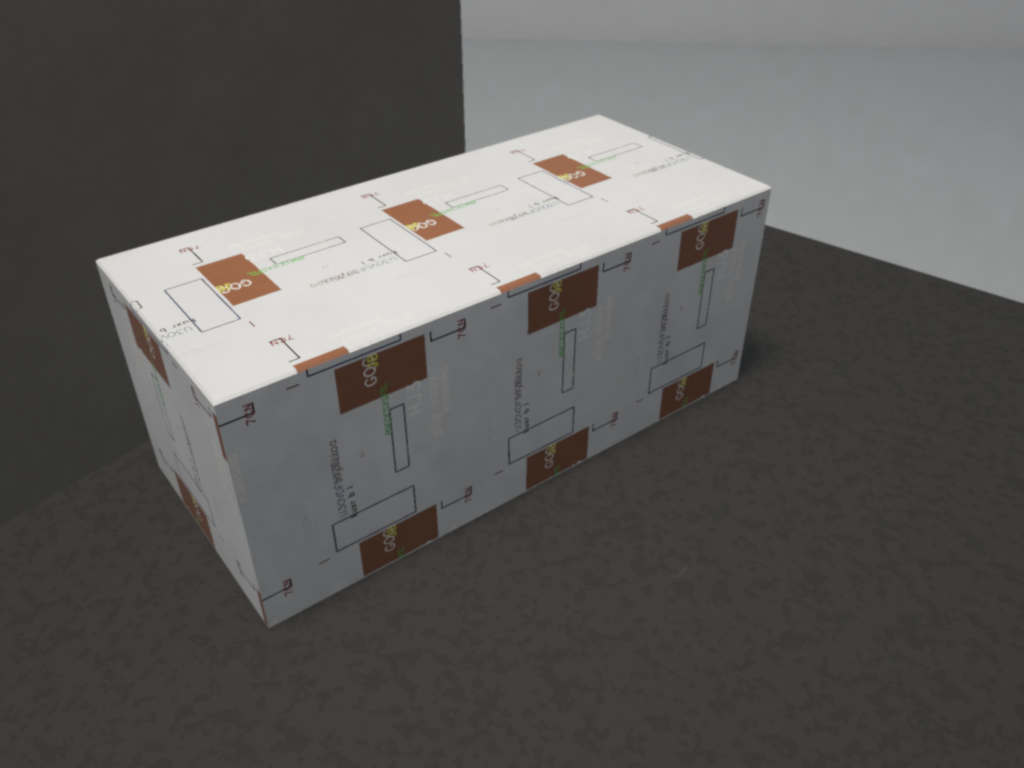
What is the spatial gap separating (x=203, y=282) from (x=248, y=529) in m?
0.083

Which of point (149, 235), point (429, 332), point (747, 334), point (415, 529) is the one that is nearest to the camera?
point (429, 332)

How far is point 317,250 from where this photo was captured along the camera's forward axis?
0.315 m

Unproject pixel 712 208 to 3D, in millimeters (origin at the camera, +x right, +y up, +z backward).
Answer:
(76, 66, -342)

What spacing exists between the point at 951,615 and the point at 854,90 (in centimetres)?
309.4

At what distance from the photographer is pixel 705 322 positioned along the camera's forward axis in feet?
1.230

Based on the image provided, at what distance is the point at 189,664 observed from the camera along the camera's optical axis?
0.290 metres

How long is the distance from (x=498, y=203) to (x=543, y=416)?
83 mm

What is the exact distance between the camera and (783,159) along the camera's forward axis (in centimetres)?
256.4

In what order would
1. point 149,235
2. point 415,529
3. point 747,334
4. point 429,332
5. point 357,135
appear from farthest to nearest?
point 357,135 → point 149,235 → point 747,334 → point 415,529 → point 429,332

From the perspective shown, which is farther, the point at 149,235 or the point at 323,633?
the point at 149,235

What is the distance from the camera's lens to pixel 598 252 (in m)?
0.314

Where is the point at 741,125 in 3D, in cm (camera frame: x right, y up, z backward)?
(70.3, 79.2, -277.7)

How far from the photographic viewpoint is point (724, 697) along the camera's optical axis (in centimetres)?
28.0

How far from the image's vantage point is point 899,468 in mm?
365

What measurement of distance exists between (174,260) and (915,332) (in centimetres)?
34.2

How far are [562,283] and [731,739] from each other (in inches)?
6.02

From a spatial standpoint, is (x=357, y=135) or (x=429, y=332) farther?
(x=357, y=135)

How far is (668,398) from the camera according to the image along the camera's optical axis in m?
0.385

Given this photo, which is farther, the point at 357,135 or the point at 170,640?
the point at 357,135

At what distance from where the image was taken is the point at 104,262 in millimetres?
308

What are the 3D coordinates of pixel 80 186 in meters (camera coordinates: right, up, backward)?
(-0.217, 0.099, -0.457)

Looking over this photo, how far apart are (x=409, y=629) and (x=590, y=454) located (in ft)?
0.356
